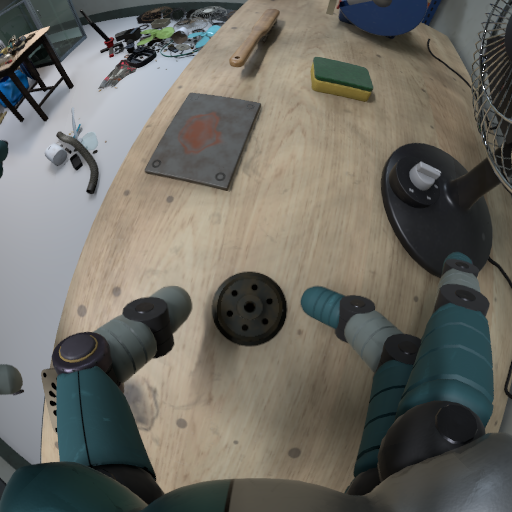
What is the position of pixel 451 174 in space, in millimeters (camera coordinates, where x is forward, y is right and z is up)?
(278, 269, 112)

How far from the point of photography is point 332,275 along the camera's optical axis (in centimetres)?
27.2

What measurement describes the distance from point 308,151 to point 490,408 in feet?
1.06

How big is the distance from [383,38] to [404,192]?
1.660ft

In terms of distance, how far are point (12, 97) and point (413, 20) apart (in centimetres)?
309.6

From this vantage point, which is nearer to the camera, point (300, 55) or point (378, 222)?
point (378, 222)

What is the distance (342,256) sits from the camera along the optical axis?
0.911 ft

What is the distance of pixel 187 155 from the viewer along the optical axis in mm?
296

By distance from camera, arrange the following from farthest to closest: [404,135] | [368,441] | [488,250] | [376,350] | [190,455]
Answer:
[404,135]
[488,250]
[190,455]
[376,350]
[368,441]

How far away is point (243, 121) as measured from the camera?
31.3 centimetres

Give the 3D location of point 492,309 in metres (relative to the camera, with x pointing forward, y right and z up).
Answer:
(0.266, 0.345, -0.078)

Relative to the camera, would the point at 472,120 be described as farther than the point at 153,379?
Yes

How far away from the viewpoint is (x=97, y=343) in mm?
115

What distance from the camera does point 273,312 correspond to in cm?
24.0

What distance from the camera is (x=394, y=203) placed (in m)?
0.28

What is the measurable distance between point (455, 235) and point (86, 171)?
1724 mm

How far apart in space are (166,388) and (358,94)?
1.551 feet

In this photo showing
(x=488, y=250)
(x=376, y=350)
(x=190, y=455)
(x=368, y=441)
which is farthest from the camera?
(x=488, y=250)

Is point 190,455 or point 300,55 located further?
point 300,55

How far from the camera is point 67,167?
51.75 inches

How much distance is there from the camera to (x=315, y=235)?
283 mm

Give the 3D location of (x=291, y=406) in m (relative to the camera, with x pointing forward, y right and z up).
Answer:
(0.234, 0.036, -0.153)

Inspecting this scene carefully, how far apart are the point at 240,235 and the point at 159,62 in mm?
2150
